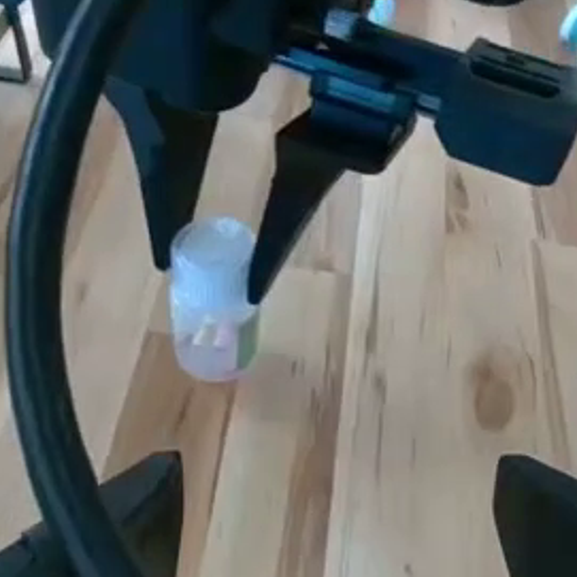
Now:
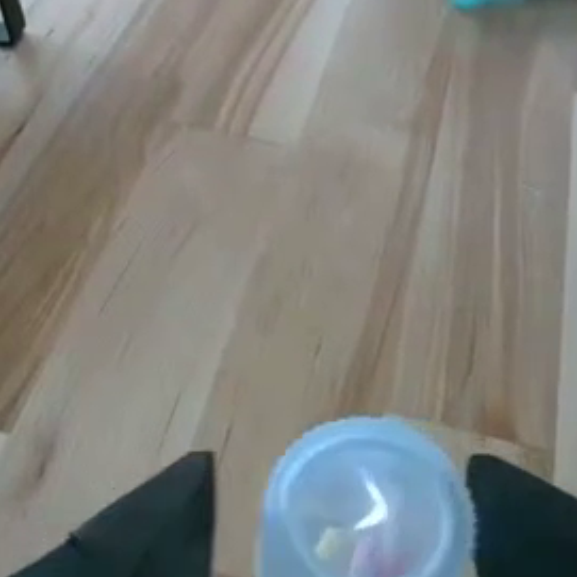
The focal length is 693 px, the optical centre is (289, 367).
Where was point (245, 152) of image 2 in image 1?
hidden
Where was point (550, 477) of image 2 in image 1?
[350, 287]
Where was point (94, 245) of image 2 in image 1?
[94, 192]
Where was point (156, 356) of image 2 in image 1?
[137, 244]
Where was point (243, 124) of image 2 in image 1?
hidden
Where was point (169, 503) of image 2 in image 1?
on the gripper
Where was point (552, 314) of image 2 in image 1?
[354, 213]
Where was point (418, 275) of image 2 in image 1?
hidden
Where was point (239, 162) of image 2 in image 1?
hidden
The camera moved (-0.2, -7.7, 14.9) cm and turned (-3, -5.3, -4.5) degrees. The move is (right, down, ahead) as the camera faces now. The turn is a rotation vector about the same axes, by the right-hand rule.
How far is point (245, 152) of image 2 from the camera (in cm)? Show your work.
Same point in image 1: hidden, so can't triangulate
Depth ~ 22.2 cm
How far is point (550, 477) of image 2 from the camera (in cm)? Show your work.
Same point in image 1: (350, 287)
Lens distortion: small
Without the rotation = (350, 287) rotated by (3, 5.3, 4.5) degrees = (424, 256)
Shift in y = 256 - 477 = -221 px
Pixels from centre = 256 - 367 = -111 px
Depth = (focal length * move down - pixels from centre * move ahead) / shift = (693 * (-7.7) - (-111) * 14.9) / (-221) = (-5336.1 - (-1653.9)) / (-221) = -3682.2 / (-221) = 16.7 cm
